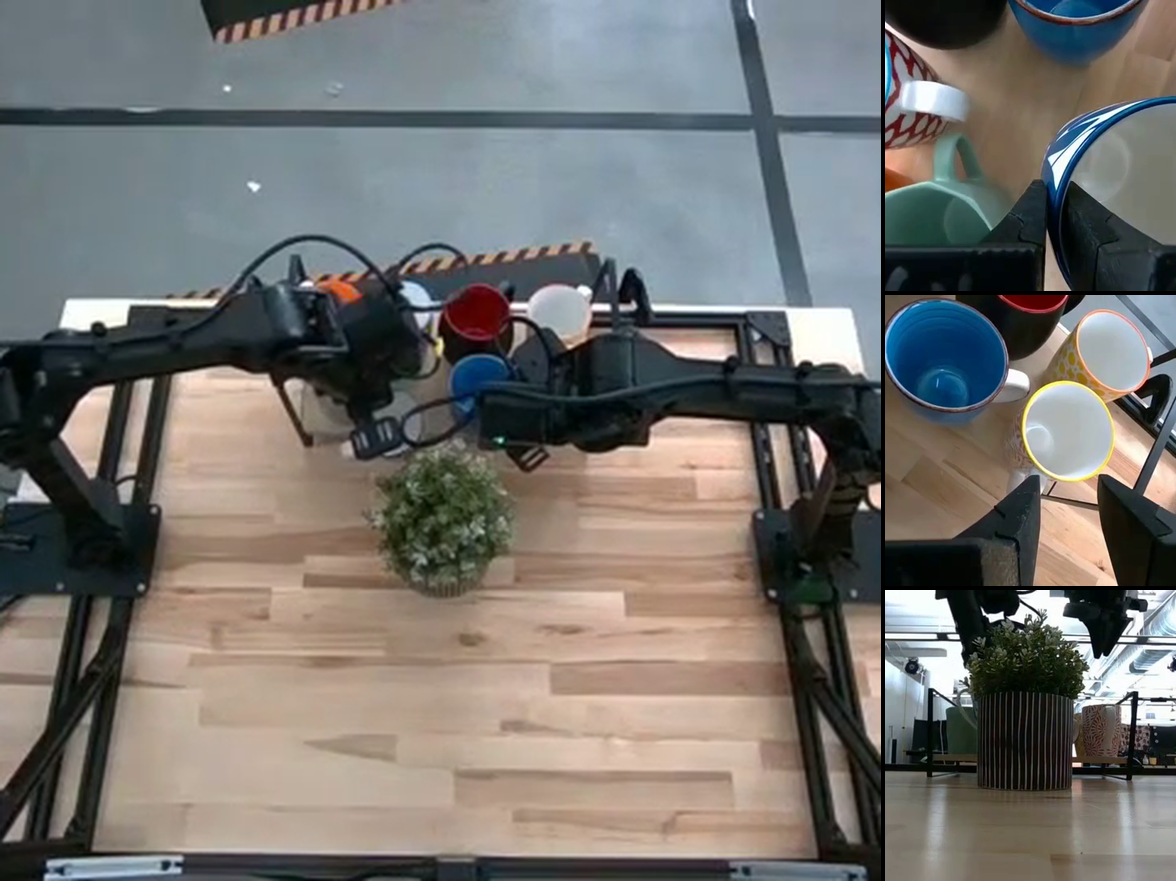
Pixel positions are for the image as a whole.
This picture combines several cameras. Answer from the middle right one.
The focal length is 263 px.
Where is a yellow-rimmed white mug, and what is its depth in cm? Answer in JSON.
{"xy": [1066, 430], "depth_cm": 25.9}
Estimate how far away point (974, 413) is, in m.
0.204
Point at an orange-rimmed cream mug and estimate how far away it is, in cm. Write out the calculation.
Position in the image: (1112, 351)
Endpoints: (1063, 342), (1150, 368)
Size in the image = √((1150 - 1063)² + (368 - 342)²) = 91 px
Physical size ≈ 9.2 cm
Distance from the camera = focal length · physical size / size in the image = 263 · 9.2 / 91 = 26.6 cm
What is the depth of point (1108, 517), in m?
0.090
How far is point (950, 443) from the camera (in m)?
0.320
